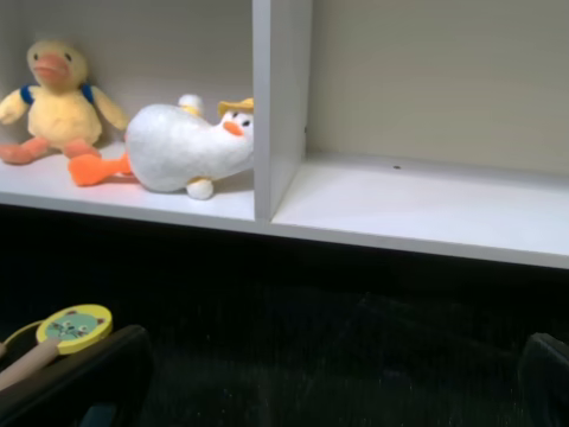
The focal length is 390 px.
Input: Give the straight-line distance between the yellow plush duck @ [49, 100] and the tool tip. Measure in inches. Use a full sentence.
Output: From the end effector fingertips to the yellow plush duck @ [49, 100] it is 16.7 in.
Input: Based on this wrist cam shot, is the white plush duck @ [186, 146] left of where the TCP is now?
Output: yes
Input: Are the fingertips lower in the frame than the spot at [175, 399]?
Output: No.
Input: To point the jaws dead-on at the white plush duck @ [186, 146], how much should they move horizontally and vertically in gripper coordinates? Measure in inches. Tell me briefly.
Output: Shift 5.0 in to the left and 1.0 in down.
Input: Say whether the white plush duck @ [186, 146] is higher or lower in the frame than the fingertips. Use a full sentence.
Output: In the frame, the white plush duck @ [186, 146] appears higher than the fingertips.
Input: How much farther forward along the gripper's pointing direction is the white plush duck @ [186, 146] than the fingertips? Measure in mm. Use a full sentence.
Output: For the fingertips to be even with the white plush duck @ [186, 146], the arm must advance 229 mm.
